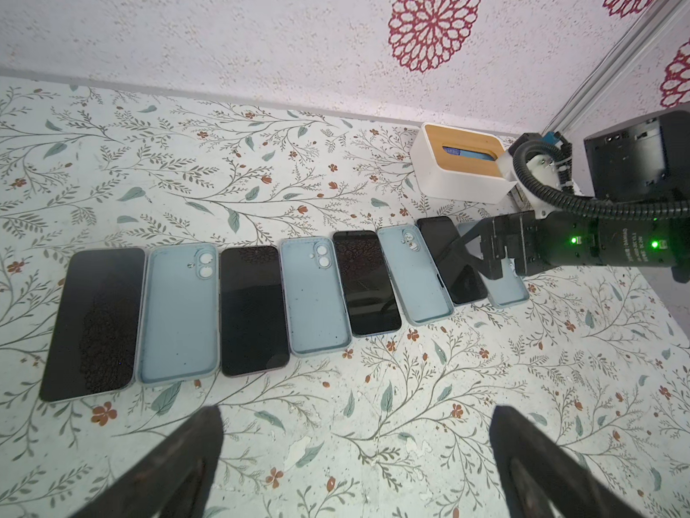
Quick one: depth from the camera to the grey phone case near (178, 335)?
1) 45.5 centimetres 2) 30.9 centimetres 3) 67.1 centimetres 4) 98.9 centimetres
2) 30.9 centimetres
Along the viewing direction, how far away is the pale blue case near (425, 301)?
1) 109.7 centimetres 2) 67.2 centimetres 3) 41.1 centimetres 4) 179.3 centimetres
3) 41.1 centimetres
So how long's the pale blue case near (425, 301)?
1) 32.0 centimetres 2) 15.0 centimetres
2) 15.0 centimetres
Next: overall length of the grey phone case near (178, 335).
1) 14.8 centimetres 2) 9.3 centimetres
1) 14.8 centimetres
